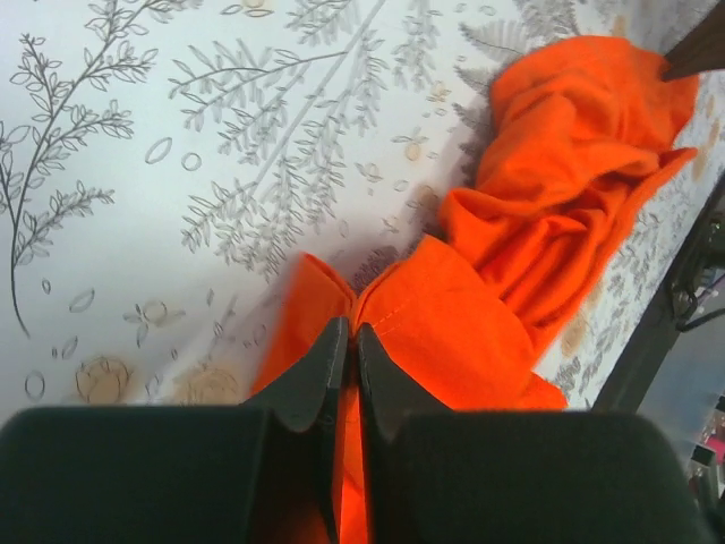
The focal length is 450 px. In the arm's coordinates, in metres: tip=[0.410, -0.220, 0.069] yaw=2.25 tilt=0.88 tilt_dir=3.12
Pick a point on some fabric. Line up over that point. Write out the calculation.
Fabric: at (467, 312)
Spot straight below the gripper: (276, 295)
Offset right in the image ≈ 0.066 m
Offset up in the image ≈ -0.008 m
Image right, in the arm's axes = (cos(yaw), sin(yaw)) = (cos(2.25), sin(2.25)) = (-0.628, 0.778)
Image up, in the arm's axes = (-sin(yaw), cos(yaw)) = (-0.778, -0.628)
Move = offset right * image right + offset up * image up = 0.066 * (-0.628, 0.778) + (-0.008) * (-0.778, -0.628) = (-0.035, 0.056) m
Goal = tip + move = (0.410, -0.220) + (-0.035, 0.056) = (0.375, -0.164) m
Distance to move = sqrt((-0.035)^2 + 0.056^2) = 0.066 m
Lined up to begin with (within 0.02 m)? 0.066 >= 0.02, so no
